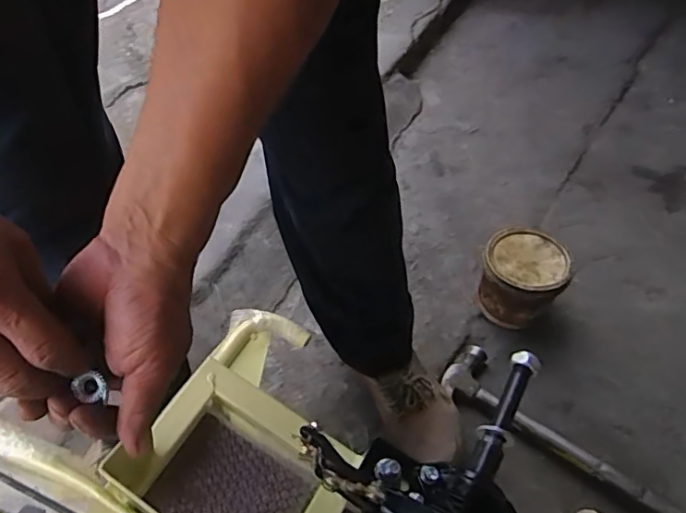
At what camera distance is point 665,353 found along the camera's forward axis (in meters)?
0.837

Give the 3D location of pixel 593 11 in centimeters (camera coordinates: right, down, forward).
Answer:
(59.5, -58.6, 137.4)

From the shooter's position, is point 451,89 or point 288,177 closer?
point 288,177

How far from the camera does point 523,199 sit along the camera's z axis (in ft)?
3.469

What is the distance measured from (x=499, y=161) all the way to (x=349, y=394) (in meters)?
0.620

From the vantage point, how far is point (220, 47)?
25.2 cm

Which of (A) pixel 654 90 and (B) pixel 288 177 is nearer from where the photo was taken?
(B) pixel 288 177

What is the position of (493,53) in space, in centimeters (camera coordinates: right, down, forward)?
(36.3, -49.4, 137.4)

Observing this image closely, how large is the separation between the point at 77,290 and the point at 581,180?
1.035 meters

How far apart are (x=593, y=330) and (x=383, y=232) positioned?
0.439 m

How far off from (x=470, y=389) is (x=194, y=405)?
46.3 cm

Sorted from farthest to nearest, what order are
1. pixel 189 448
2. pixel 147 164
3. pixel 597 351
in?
1. pixel 597 351
2. pixel 189 448
3. pixel 147 164

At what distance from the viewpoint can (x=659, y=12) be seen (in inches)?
51.60

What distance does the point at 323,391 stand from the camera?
802mm

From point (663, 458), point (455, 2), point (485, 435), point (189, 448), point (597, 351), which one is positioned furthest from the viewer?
point (455, 2)

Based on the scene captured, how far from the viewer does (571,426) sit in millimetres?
792

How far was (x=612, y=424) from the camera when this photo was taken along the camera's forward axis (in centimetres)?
78.2

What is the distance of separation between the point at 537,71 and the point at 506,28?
0.558 feet

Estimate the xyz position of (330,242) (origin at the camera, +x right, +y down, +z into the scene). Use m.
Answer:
(-0.016, -0.015, 0.601)

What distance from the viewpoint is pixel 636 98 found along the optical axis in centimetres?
131.7

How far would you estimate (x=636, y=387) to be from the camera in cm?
80.5

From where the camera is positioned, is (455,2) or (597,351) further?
(455,2)

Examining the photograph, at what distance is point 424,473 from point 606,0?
4.448 feet
